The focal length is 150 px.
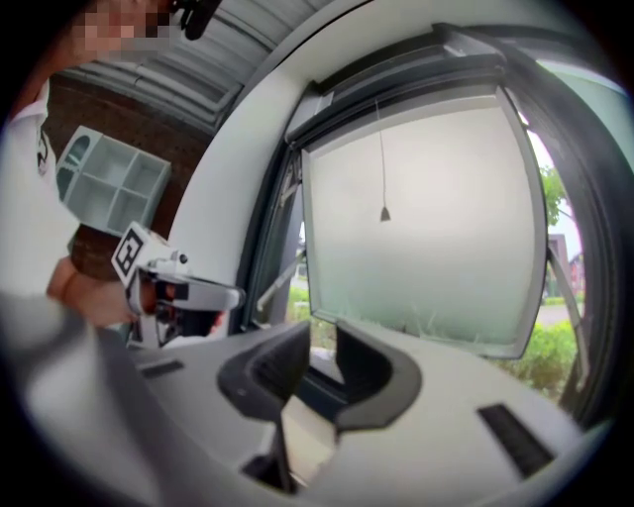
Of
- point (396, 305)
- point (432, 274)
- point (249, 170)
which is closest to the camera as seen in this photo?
point (432, 274)

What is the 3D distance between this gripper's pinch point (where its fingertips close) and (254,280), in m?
0.421

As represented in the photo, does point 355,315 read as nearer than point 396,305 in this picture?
No

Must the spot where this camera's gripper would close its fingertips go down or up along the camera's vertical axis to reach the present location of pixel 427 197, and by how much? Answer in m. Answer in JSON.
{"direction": "up", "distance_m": 0.202}

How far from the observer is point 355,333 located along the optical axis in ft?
0.307

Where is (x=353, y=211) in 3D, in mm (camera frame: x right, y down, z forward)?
(122, -140, 532)

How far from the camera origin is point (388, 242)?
1.491 ft

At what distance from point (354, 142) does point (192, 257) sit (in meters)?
0.692

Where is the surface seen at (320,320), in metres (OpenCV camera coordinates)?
(0.002, 0.316, 0.626)

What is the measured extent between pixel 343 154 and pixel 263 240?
450mm

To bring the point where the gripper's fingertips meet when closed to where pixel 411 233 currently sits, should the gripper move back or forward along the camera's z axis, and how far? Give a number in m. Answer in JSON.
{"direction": "forward", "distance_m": 0.298}

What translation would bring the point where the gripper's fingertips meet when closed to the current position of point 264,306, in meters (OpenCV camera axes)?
(-0.200, 0.159, 0.408)

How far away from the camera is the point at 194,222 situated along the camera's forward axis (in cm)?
38.2

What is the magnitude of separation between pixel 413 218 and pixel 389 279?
8.19 inches

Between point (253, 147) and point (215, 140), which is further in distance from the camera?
point (253, 147)

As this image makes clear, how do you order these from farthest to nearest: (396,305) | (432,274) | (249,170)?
(249,170) → (396,305) → (432,274)

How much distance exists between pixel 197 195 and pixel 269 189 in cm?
26.2

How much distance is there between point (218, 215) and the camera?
0.441m

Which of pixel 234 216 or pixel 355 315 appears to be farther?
pixel 355 315

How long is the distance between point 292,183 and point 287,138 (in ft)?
0.721

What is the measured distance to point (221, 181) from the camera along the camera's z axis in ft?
1.442

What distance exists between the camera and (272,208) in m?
0.520

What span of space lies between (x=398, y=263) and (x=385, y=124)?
0.478 m

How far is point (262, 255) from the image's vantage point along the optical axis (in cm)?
48.7

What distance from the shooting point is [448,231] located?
0.335 metres

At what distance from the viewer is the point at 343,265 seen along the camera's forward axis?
580mm

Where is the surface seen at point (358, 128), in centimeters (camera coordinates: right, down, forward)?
(14.2, -45.3, 45.9)
